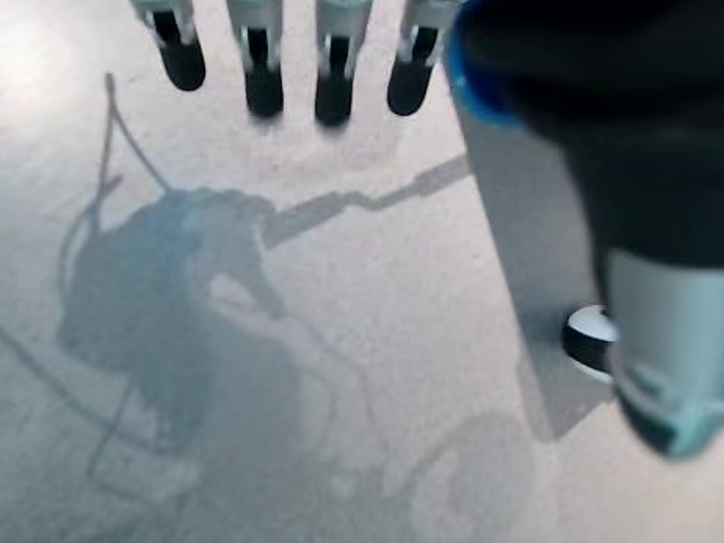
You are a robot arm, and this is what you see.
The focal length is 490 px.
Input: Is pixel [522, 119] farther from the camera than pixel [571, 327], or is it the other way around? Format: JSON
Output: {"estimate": "pixel [571, 327]"}
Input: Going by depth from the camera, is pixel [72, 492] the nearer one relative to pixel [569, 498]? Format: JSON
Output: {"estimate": true}
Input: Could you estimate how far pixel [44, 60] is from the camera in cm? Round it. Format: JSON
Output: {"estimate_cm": 34}
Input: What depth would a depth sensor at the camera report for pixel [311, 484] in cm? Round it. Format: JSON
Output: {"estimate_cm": 46}
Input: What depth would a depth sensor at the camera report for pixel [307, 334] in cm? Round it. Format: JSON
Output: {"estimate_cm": 45}
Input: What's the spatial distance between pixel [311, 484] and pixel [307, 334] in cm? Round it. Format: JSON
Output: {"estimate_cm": 14}
